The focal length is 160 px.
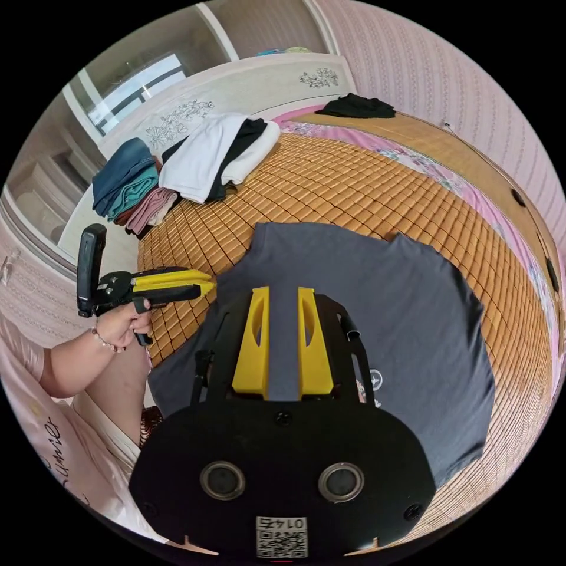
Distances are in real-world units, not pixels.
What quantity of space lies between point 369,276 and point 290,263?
129mm

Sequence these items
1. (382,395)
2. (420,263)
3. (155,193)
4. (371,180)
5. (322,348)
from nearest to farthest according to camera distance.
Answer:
(322,348) → (382,395) → (420,263) → (371,180) → (155,193)

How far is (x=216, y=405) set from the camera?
0.046 m

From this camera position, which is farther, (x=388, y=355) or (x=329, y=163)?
(x=329, y=163)

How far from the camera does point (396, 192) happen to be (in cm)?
28.9

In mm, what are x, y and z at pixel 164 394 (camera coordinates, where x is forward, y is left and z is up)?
(230, 230, -206)

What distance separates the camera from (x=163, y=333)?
0.943ft

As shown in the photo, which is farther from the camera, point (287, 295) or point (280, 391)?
point (287, 295)

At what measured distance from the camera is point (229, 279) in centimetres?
29.3

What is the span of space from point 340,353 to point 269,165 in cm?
57.2

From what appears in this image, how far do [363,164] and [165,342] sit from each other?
658 mm

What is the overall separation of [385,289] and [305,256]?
0.141 m

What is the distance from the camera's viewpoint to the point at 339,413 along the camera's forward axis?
4.4cm

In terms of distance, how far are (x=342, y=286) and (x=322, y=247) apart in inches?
3.10

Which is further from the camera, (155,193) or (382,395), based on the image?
(155,193)

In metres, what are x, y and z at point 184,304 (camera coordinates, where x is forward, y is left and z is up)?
(0.301, 0.200, -0.034)

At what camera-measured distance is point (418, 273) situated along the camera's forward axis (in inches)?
8.35

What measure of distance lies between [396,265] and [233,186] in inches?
17.53

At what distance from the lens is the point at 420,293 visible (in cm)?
20.1

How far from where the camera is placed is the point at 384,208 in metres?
0.280

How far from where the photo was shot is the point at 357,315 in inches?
8.57

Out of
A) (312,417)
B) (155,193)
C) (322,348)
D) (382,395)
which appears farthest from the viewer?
(155,193)

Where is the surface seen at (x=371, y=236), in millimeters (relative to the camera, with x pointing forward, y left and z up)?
(256, -155, 89)
